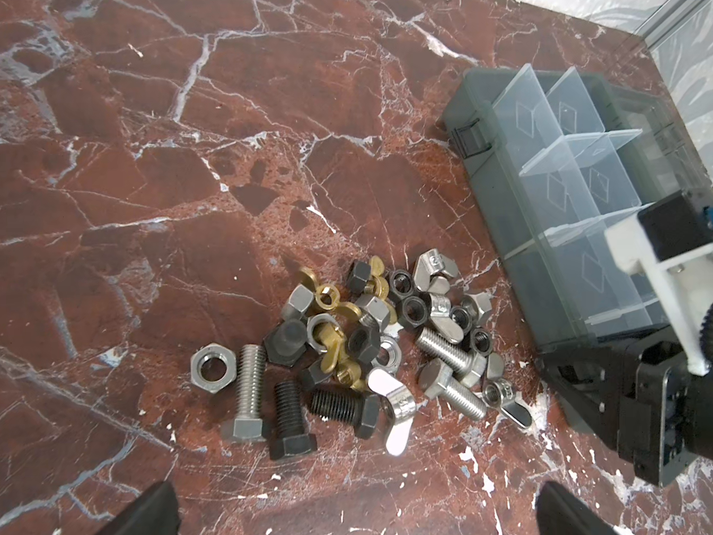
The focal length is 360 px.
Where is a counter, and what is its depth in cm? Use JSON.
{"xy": [18, 204], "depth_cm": 19.8}
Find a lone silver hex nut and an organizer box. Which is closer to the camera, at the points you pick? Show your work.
Lone silver hex nut: pixel (212, 364), depth ≈ 21.1 cm
Organizer box: pixel (480, 166), depth ≈ 30.8 cm
Comparison: 21.1 < 30.8
Closer to the camera: lone silver hex nut
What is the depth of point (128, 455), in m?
0.184
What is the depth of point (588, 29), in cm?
51.0
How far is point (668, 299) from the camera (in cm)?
19.4
